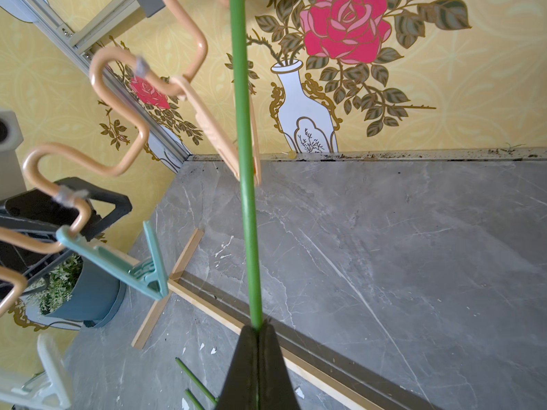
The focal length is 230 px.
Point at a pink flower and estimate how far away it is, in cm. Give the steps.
Position in the image: (345, 29)
Endpoints: (303, 30), (391, 30)
Size in the image = 391 − 303 = 88 px
Actual size ≈ 12.9 cm
Distance = focal length × actual size ÷ size in the image = 230 × 12.9 ÷ 88 = 33.7 cm
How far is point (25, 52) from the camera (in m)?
0.56
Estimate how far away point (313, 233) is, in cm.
45.5
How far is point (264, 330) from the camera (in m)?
0.09
